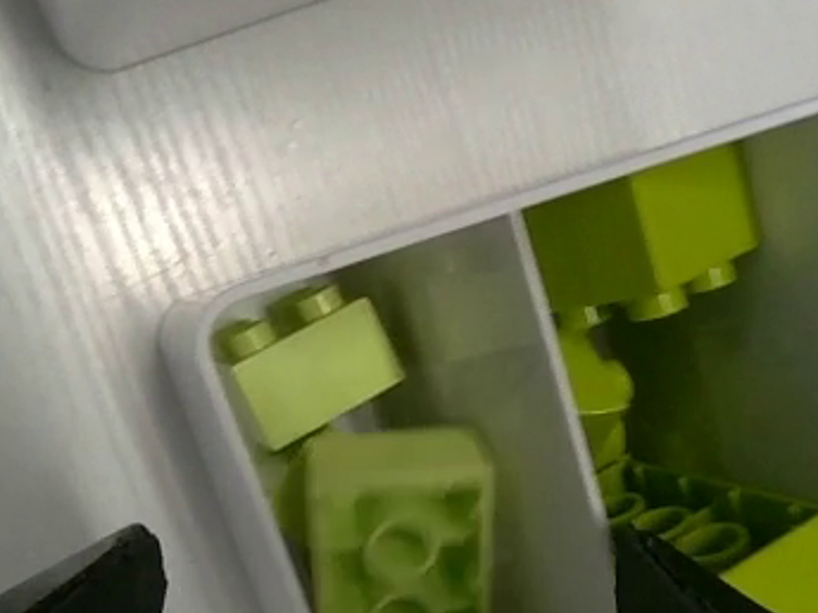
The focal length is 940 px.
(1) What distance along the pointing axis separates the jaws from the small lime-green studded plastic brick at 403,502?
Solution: 0.8 in
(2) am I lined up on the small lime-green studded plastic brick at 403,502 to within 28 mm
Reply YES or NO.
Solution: YES
